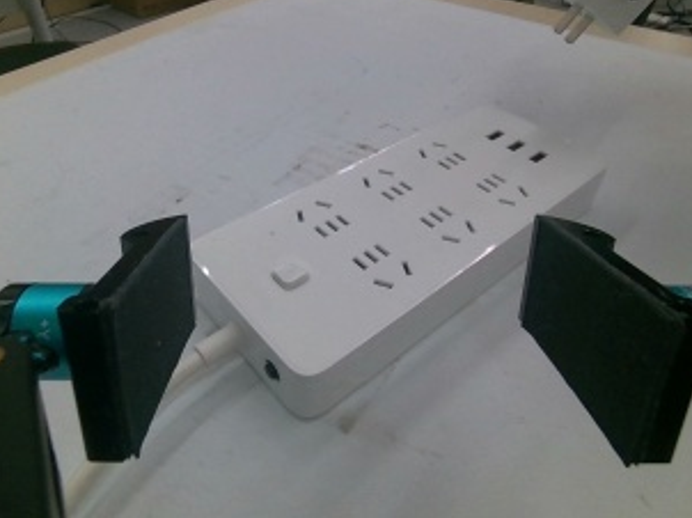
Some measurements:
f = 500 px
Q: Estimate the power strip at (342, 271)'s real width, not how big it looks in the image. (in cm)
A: roughly 9.0 centimeters
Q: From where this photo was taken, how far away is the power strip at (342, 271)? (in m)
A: roughly 0.205 meters
